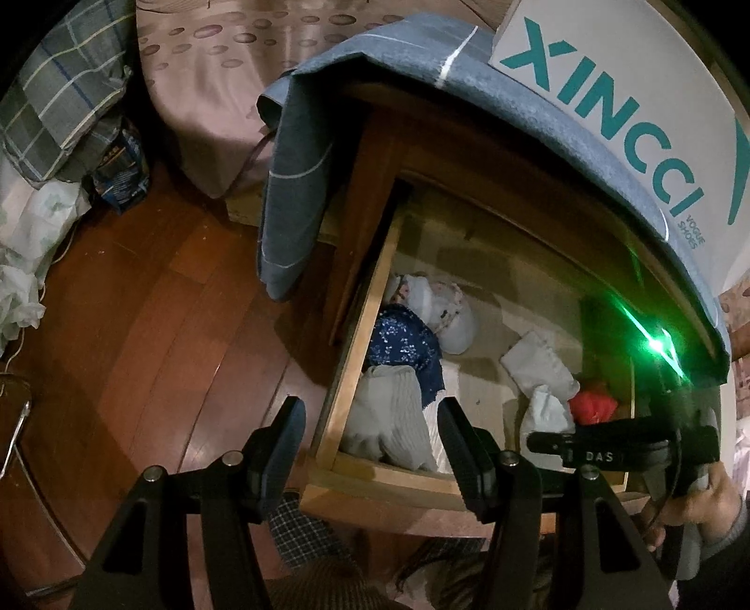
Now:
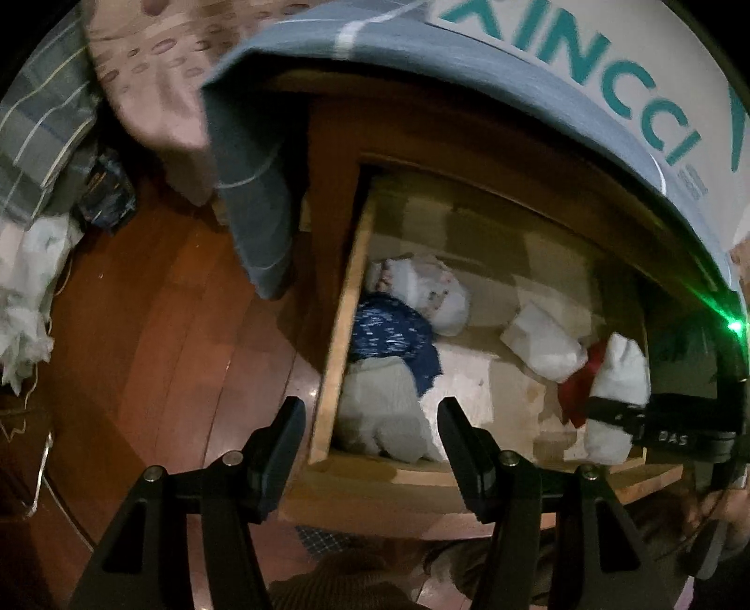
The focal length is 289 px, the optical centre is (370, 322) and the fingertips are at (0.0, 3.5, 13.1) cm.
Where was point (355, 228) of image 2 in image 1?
[383, 240]
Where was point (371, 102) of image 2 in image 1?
[426, 128]
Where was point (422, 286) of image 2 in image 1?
[435, 304]
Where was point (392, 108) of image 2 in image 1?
[443, 136]
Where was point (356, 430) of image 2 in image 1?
[363, 433]
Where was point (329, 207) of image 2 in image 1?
[362, 216]
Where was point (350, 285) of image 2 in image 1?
[374, 293]
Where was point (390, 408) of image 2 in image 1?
[396, 415]
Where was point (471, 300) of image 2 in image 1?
[477, 323]
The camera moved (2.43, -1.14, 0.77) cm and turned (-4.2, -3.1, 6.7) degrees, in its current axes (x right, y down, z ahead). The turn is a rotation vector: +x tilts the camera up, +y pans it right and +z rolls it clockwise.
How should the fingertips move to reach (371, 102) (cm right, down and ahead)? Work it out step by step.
In image 1: (426, 128)
Lens distortion: too large to triangulate
Depth ≈ 11.4 cm
Right of the camera ≈ 0.0 cm
Down from the camera ≈ -10.9 cm
From the fingertips = (right, down, depth) - fingertips = (0.0, -10.9, 11.4) - (0.0, 3.5, 13.1) = (0.0, -14.4, -1.7) cm
Would closing now pinch that exact spot? no
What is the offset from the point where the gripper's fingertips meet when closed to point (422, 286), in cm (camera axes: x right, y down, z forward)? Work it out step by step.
In image 1: (435, 304)
Lens distortion: small
Without the rotation = (435, 304) rotated by (4.2, 3.1, -6.7) degrees = (448, 274)
Disparity in x = 448 - 422 = 26 px
Pixels from centre = 448 - 370 = 78 px
Depth = (focal length * move right - pixels from centre * move ahead) / disparity = (289 * 2.43 - 78 * 0.77) / 26 = (702.27 - 60.06) / 26 = 642.21 / 26 = 24.7 cm
Right of the camera = (x - centre x) * depth / focal length = (422 - 370) * 24.7 / 289 = 4.4 cm
Down from the camera = (y - centre y) * depth / focal length = (286 - 322) * 24.7 / 289 = -3.1 cm
From the fingertips = (right, down, depth) - fingertips = (4.4, -3.1, 24.7) - (0.0, 3.5, 13.1) = (4.4, -6.6, 11.6) cm
Would closing now pinch that exact spot? no
